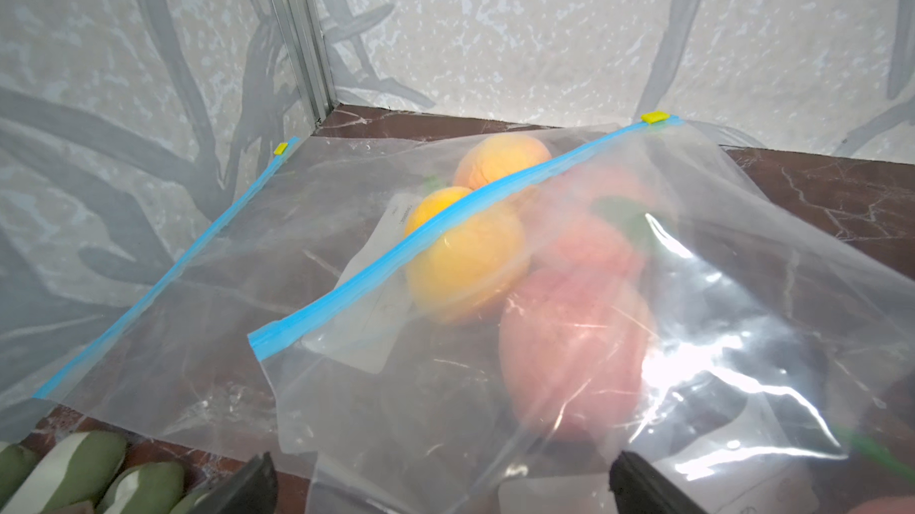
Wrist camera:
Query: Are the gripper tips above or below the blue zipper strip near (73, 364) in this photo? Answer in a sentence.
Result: The gripper tips appear below the blue zipper strip near (73, 364) in the photo.
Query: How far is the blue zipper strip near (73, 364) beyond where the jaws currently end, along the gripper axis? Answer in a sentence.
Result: Depth-wise, along the approach, the blue zipper strip near (73, 364) lies in front of the fingers by 3.8 in.
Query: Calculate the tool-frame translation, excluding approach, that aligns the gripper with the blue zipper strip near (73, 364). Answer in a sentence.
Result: To center the blue zipper strip near (73, 364) on the tool axis, the gripper moves 8.8 in left and 1.8 in down.
